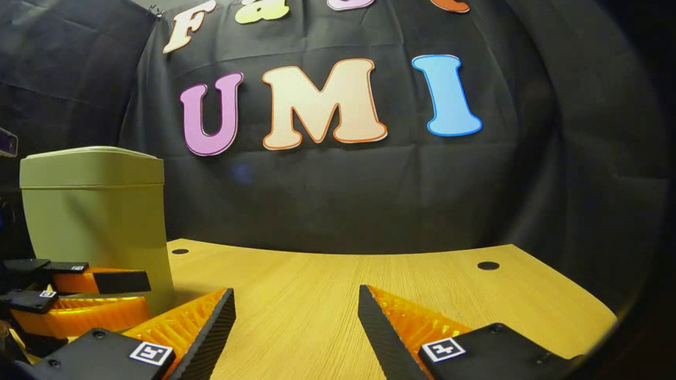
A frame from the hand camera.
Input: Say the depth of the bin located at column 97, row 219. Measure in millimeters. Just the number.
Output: 186
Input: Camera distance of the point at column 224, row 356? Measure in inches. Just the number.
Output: 9.3
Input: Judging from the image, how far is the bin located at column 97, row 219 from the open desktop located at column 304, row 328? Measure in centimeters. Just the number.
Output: 34.9
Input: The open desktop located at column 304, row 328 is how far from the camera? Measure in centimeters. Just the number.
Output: 33.7
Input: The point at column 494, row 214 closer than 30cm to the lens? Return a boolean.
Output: false
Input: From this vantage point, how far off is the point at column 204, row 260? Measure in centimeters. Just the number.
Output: 64.1
